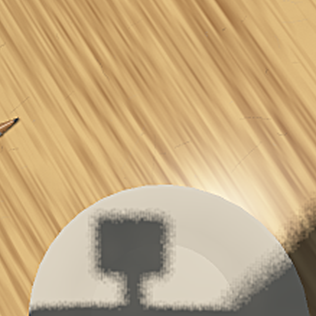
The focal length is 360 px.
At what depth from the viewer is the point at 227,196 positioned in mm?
259

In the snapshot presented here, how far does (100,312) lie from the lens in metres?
0.243

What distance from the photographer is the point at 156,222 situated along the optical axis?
24.7 cm

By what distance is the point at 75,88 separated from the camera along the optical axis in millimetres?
283

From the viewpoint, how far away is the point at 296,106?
26.9 centimetres

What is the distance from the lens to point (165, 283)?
0.245 metres

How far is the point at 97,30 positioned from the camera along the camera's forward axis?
0.291 meters

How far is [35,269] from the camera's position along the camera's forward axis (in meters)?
0.256

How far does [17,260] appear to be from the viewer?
0.258 meters
